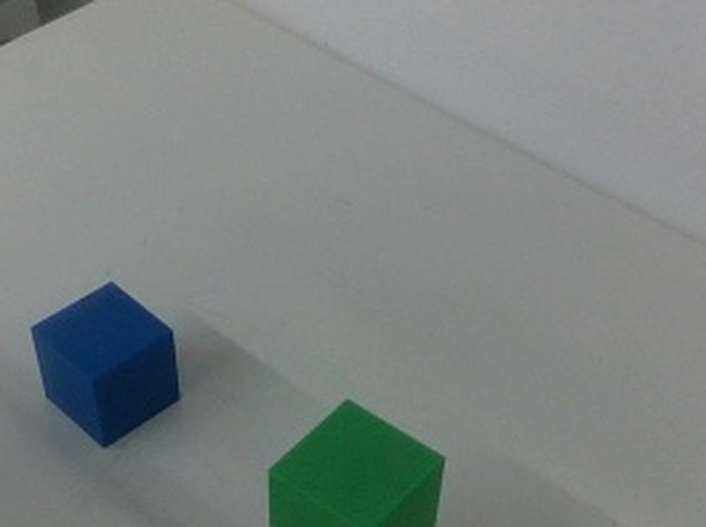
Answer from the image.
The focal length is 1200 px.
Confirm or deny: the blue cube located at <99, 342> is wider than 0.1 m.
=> No
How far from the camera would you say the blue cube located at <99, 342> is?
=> About 0.582 m
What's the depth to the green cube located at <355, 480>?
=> About 0.463 m
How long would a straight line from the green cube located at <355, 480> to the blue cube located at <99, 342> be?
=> About 0.178 m
